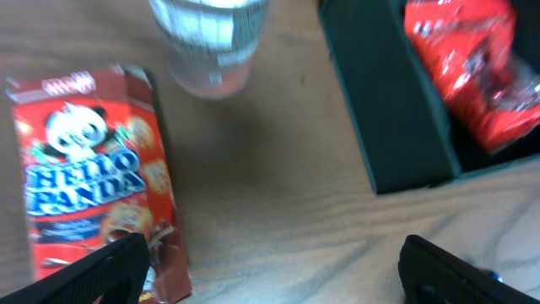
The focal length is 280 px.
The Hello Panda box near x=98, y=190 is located 105 mm from the end effector's fingertips.
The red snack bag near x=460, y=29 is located 277 mm from the end effector's fingertips.
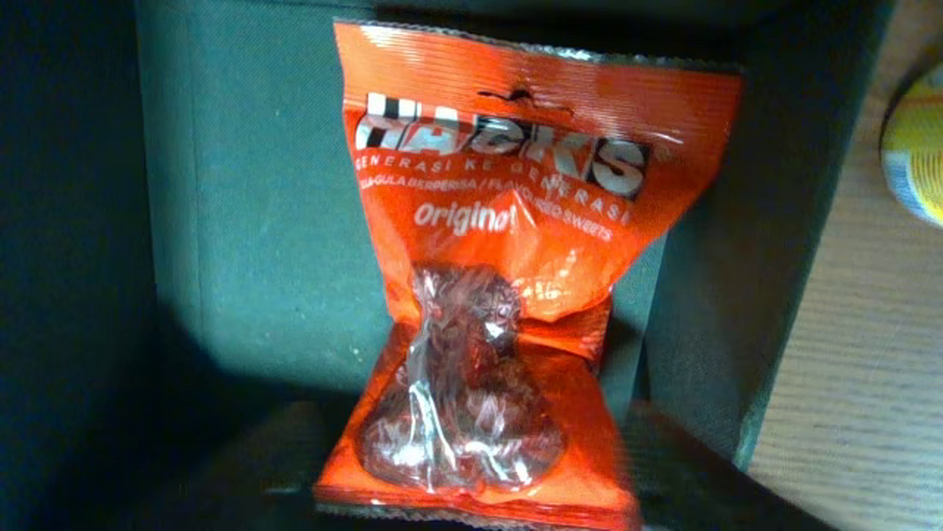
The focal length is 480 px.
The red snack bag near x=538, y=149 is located 81 mm from the end effector's fingertips.
